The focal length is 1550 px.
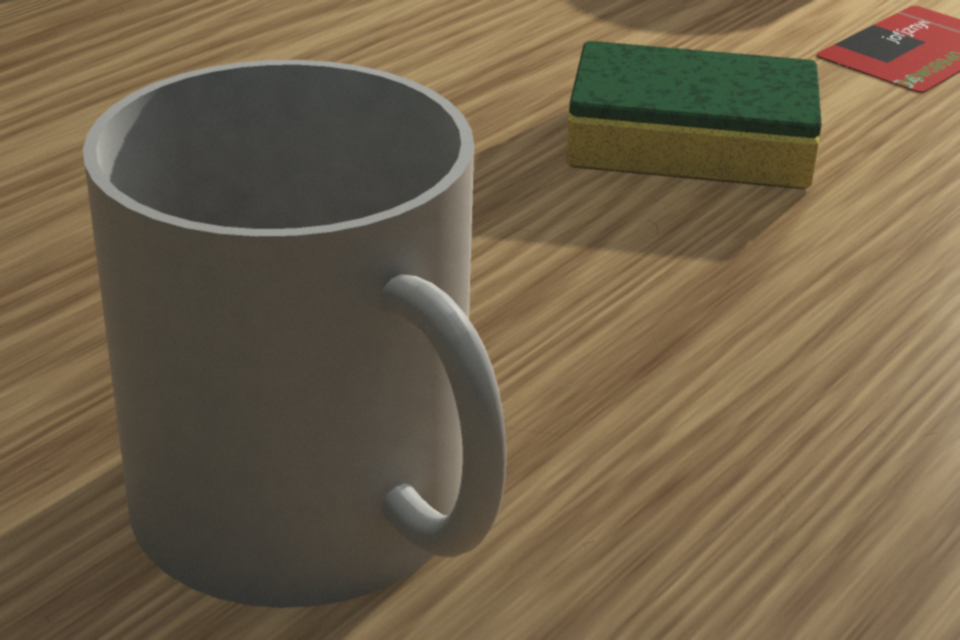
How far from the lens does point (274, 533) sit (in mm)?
374

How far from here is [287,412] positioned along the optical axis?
35.5 centimetres

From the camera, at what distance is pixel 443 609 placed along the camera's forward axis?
0.389m

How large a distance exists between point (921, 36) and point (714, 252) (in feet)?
0.754

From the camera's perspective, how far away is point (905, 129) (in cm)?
62.6

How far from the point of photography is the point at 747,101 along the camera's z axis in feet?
1.899

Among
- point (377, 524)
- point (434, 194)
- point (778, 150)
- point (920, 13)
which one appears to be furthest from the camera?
point (920, 13)

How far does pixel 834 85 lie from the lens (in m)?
0.660

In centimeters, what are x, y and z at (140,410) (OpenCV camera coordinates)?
(-8.2, 2.2, 37.1)

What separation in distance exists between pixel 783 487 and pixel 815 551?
1.05 inches

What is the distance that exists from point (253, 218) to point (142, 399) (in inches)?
2.99

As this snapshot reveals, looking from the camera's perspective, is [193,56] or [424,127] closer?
[424,127]

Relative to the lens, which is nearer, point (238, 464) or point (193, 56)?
point (238, 464)

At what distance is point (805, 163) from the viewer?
57.3 cm

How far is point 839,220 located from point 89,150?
0.300m

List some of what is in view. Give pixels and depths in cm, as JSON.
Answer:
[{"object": "sponge", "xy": [695, 114], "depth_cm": 56.9}, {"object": "mug", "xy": [294, 331], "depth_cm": 34.3}]

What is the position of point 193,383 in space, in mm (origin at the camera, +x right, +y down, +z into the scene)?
(-66, 15, 354)

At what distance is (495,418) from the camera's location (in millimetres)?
335
